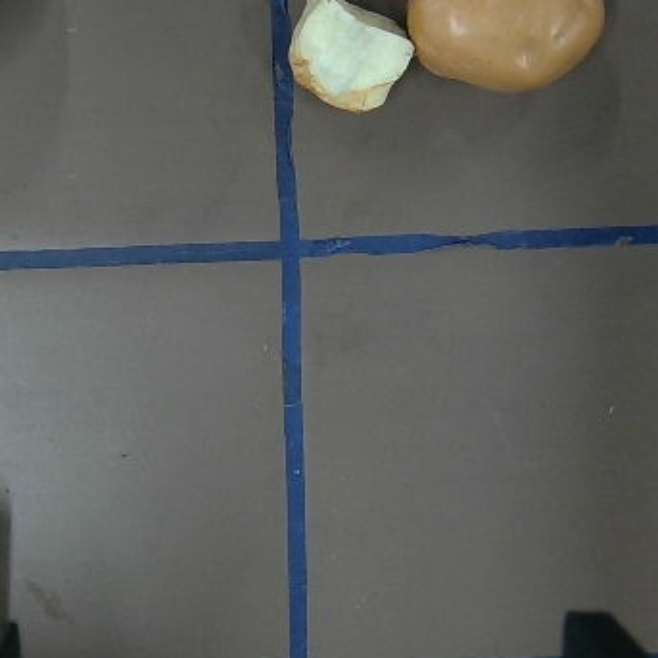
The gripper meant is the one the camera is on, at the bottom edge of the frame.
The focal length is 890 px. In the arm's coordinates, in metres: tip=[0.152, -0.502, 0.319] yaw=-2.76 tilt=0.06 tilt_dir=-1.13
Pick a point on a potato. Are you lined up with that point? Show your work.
Potato: at (503, 18)
Spot straight below the gripper: (246, 395)
Offset right in the picture ≈ 0.126 m
Offset up in the picture ≈ 0.184 m
Picture right, in the arm's axes = (cos(yaw), sin(yaw)) = (cos(-2.76), sin(-2.76)) = (-0.928, -0.372)
Picture up, in the arm's axes = (-sin(yaw), cos(yaw)) = (0.372, -0.928)
Move = offset right * picture right + offset up * picture up = 0.126 * (-0.928, -0.372) + 0.184 * (0.372, -0.928) = (-0.048, -0.218) m
New position = tip + move = (0.152, -0.502) + (-0.048, -0.218) = (0.104, -0.720) m
Distance to move = sqrt((-0.048)^2 + (-0.218)^2) = 0.223 m
Lined up (within 0.02 m)? 0.223 >= 0.02, so no
